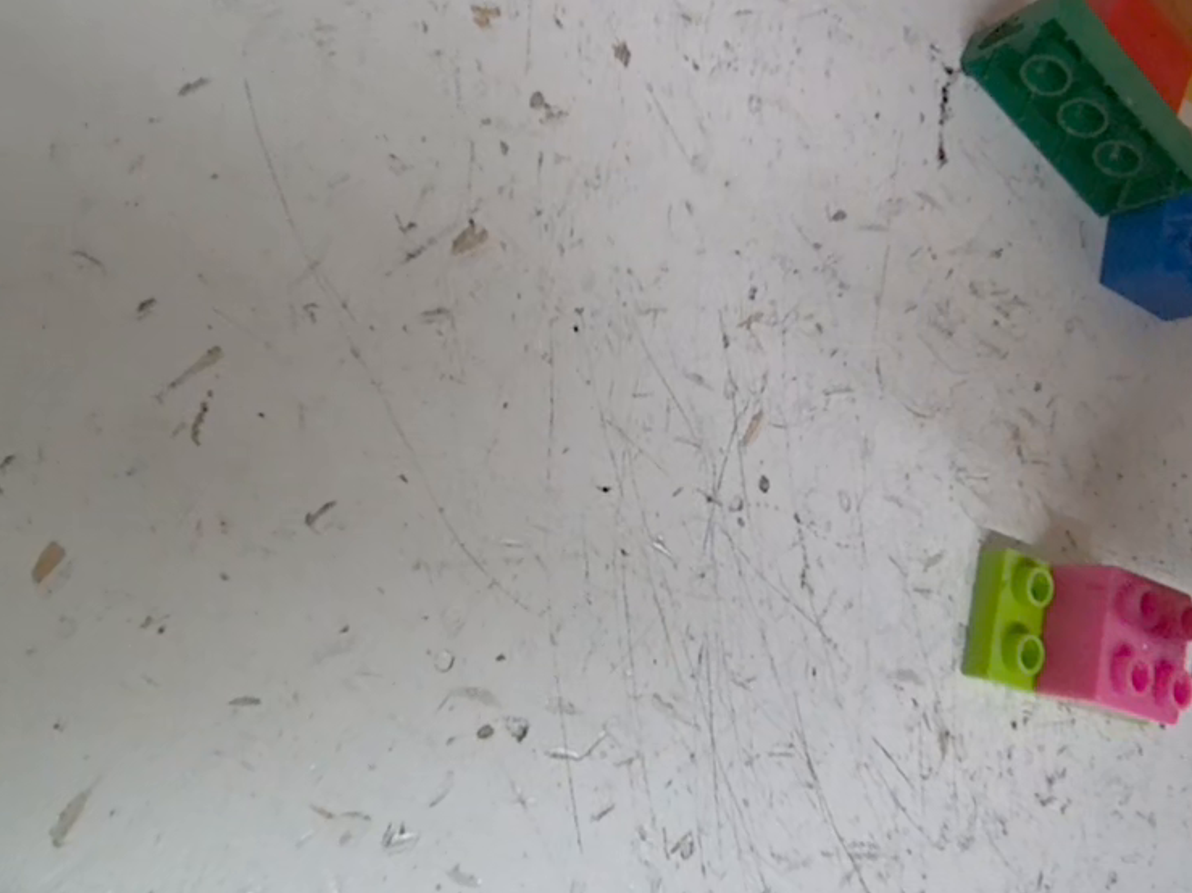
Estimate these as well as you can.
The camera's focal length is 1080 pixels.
In real life, the dark green brick at (1054, 71) is about 6.6 centimeters long.
From the viewpoint of this photo, the pink brick at (1118, 627) is 27.2 centimeters away.
